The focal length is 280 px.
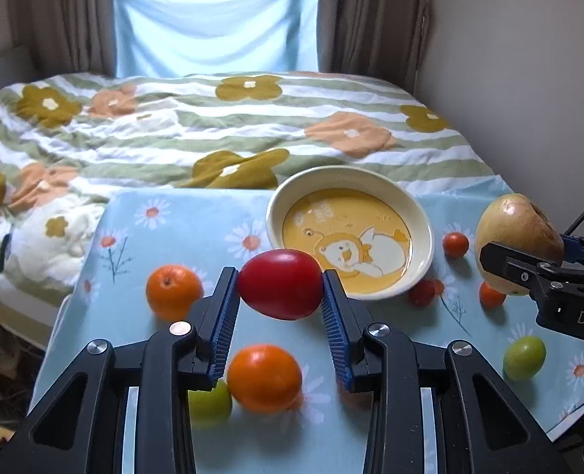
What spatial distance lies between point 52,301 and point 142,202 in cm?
39.2

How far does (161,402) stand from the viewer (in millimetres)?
49

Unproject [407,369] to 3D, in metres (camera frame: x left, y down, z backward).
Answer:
(-0.029, 0.034, -0.061)

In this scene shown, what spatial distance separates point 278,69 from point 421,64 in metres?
0.792

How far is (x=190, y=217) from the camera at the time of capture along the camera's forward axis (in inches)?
13.63

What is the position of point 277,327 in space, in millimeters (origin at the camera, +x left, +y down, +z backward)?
(14, 89, -268)

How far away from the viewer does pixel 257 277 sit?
0.364 feet

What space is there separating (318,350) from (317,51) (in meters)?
1.544

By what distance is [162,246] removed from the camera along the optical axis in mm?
315

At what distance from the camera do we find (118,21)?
941mm

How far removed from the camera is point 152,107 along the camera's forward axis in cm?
86.8

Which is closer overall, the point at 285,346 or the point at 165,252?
the point at 285,346

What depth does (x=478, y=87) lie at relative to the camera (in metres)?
0.851

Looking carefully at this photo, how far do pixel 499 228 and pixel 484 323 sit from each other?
0.652 feet

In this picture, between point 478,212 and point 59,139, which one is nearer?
point 478,212

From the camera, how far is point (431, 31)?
100.5 centimetres

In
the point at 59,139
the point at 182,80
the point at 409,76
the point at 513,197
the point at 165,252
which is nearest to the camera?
the point at 513,197

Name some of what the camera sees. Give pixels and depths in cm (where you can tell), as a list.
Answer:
- red tomato (280, 284): 10.8 cm
- table (283, 451)
- flowered cover (191, 139): 77.7 cm
- green apple (209, 405): 17.5 cm
- small green fruit (524, 357)
- tangerine (173, 293): 23.6 cm
